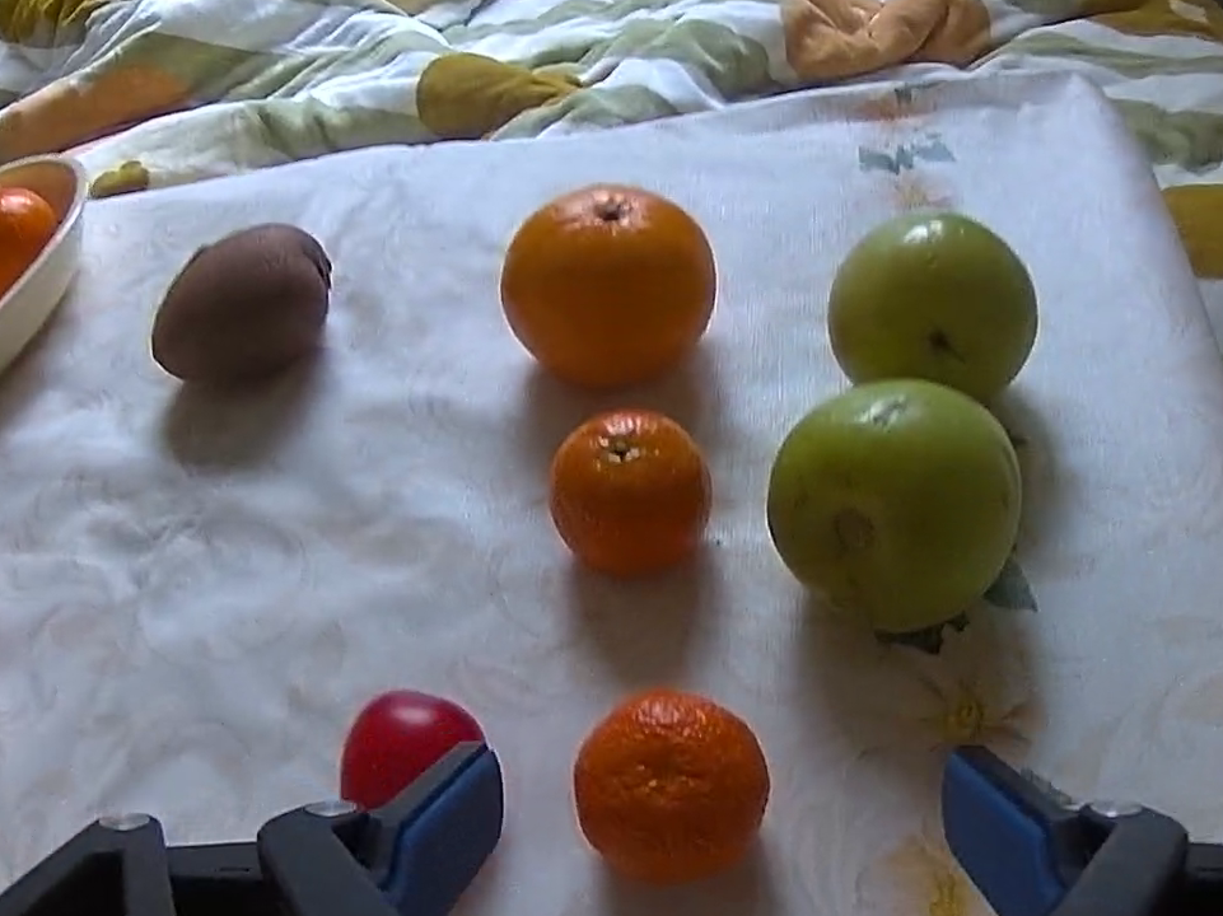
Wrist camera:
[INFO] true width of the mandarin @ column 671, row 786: 1.4 inches.
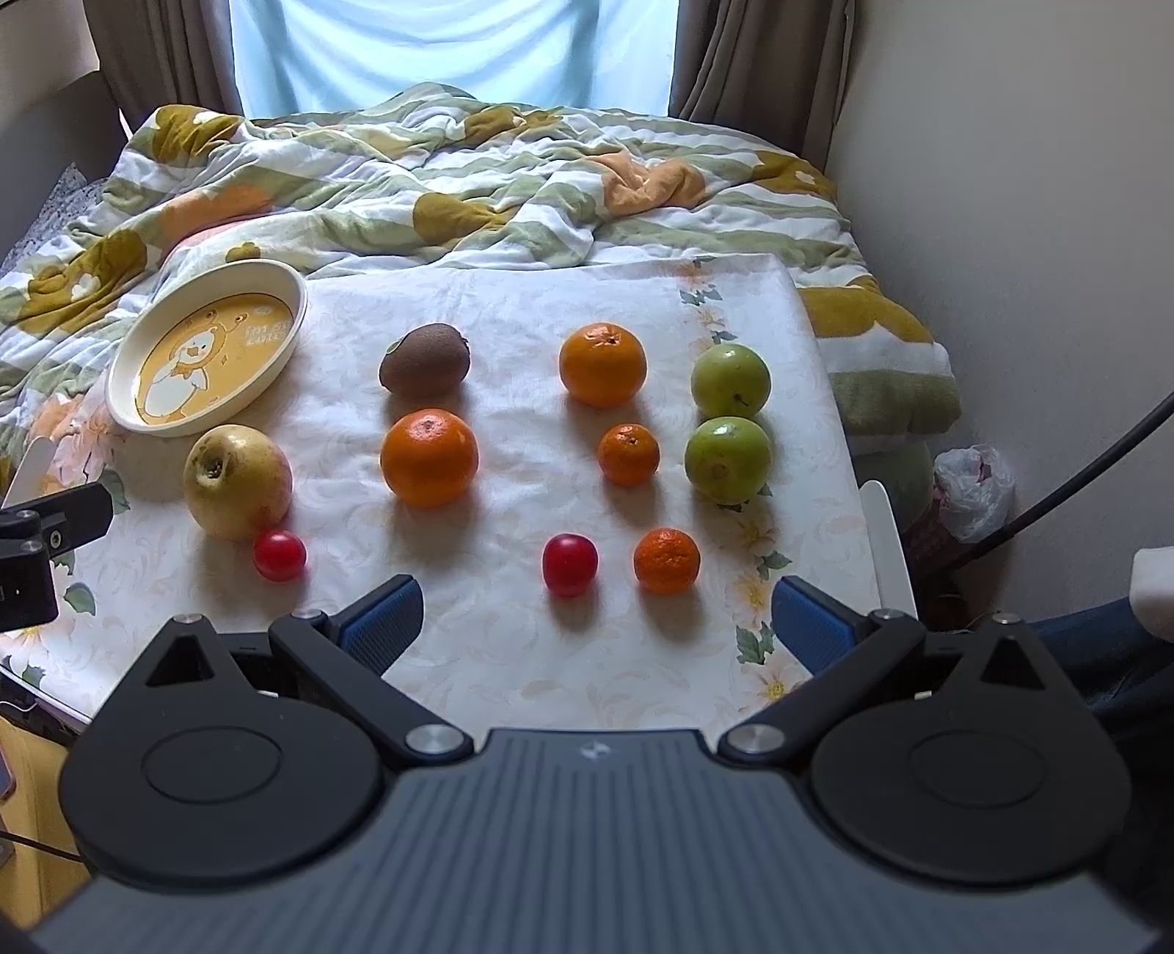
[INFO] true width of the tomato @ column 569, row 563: 1.2 inches.
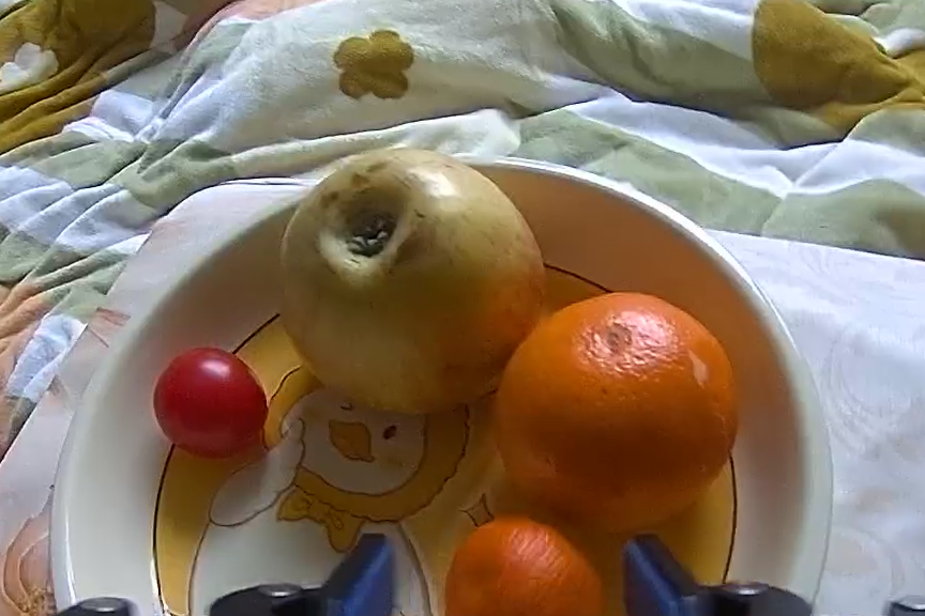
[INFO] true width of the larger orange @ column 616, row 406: 2.1 inches.
